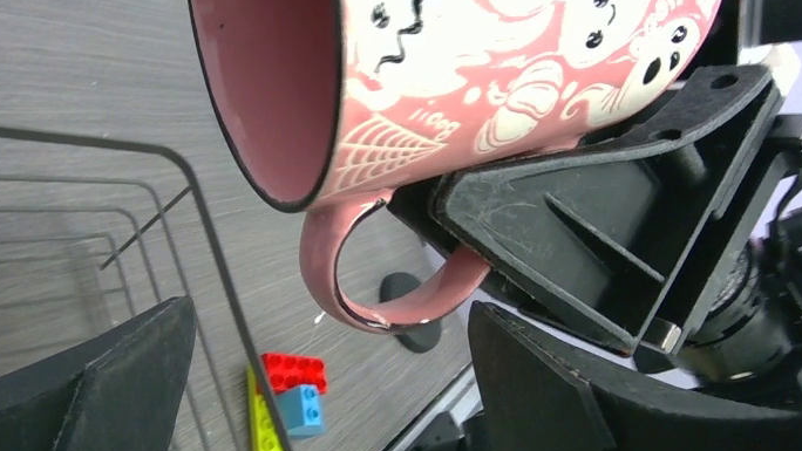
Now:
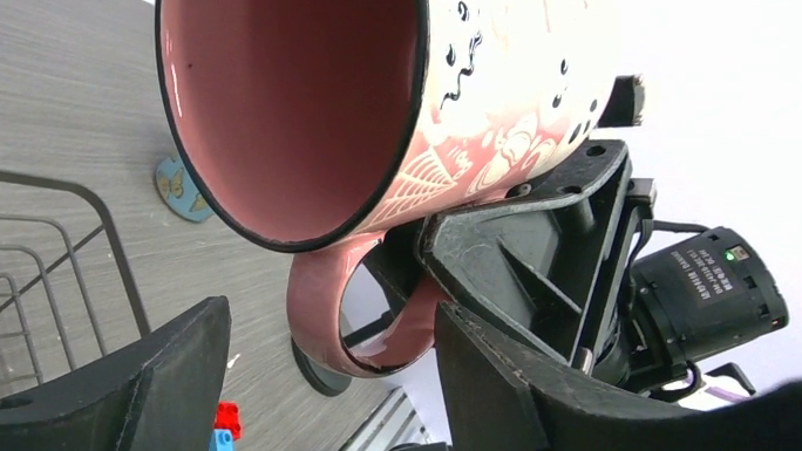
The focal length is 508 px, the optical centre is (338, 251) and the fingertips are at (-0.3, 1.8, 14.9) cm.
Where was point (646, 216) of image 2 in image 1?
[798, 162]
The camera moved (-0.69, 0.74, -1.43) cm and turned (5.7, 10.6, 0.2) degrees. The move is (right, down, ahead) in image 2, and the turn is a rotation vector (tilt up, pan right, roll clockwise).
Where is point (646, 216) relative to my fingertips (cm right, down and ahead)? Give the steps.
Same point in image 1: (798, 162)
Lens distortion: small
With the camera's turn undone = (798, 162) rotated by (-5.7, -10.6, -0.2) degrees = (646, 220)
Shift in y = 220 - 216 = 4 px, too small to triangulate
Depth by eye: about 21.5 cm
Right of the camera: about 13.2 cm
Down from the camera: about -1.5 cm
From the fingertips = (right, down, depth) - fingertips = (13.2, -1.5, 21.5) - (-0.3, 1.8, 14.9) = (13.5, -3.3, 6.6) cm
Between the fingers? no
